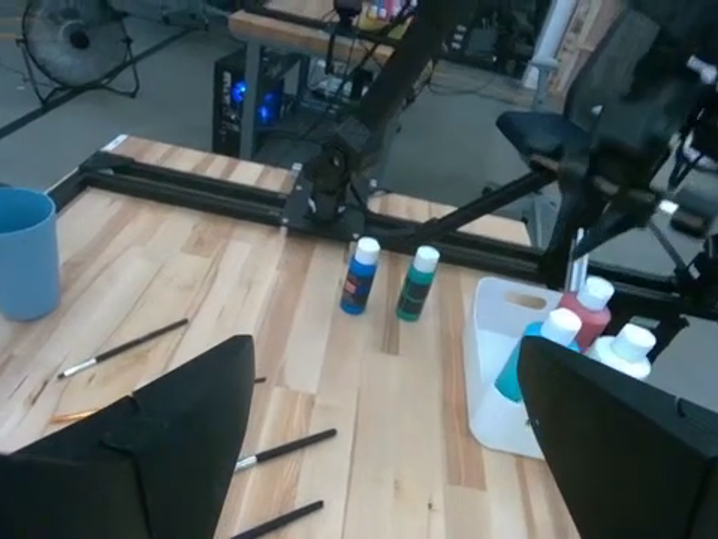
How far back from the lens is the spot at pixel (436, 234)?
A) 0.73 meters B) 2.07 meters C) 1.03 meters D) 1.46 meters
A)
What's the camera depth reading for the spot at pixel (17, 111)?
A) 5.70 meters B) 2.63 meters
B)
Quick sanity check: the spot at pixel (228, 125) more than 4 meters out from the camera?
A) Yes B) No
B)
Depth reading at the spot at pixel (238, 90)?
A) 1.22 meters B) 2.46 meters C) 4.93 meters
B)
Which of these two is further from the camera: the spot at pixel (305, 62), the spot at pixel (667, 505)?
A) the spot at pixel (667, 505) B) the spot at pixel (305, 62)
B)
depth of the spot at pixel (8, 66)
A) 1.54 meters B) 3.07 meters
B)
